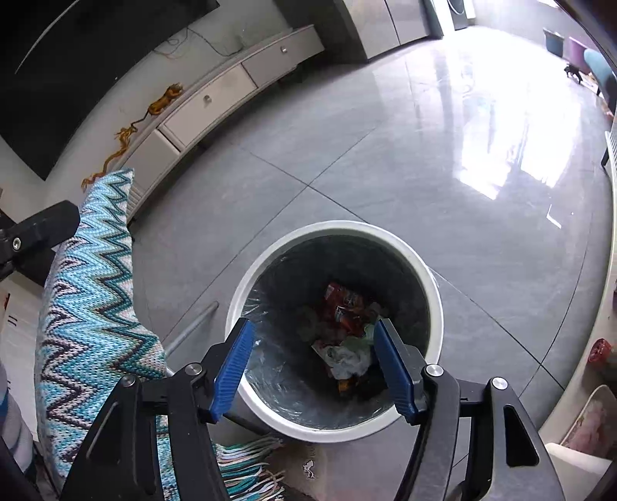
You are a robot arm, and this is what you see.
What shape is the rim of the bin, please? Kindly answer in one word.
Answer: Round
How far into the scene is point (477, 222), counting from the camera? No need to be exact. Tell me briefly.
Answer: Somewhere near 461 millimetres.
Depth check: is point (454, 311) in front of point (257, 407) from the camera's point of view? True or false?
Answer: false
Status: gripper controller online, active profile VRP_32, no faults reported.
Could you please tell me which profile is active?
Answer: The active profile is VRP_32.
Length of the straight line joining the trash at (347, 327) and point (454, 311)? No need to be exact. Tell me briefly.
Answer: I get 235 millimetres.
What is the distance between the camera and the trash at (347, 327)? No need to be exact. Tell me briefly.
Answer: Looks like 356 millimetres.
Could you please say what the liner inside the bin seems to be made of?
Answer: The liner seems to be made of thin plastic.
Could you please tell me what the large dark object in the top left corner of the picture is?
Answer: It appears to be a wall-mounted television.
